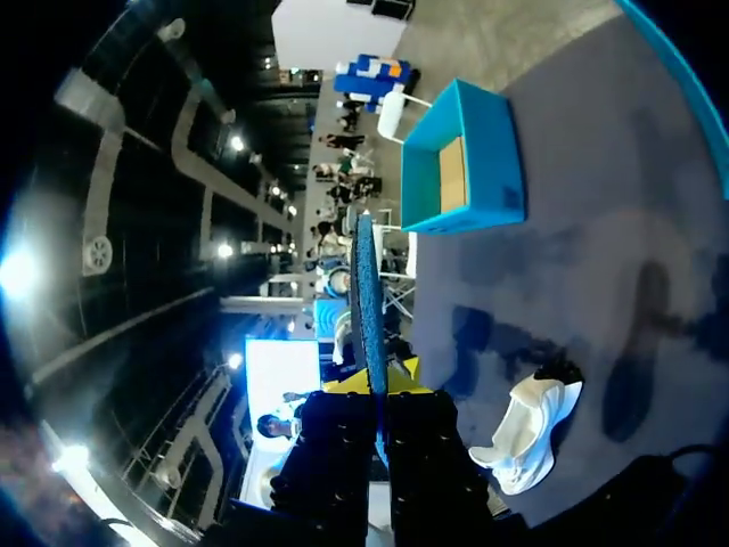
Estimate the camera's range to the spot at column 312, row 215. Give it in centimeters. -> around 633.0 cm
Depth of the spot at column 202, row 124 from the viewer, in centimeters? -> around 365.2 cm
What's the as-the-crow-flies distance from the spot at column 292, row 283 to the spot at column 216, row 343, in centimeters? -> around 276.8 cm
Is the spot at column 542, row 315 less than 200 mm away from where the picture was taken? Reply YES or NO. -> NO
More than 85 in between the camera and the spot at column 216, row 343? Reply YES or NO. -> YES
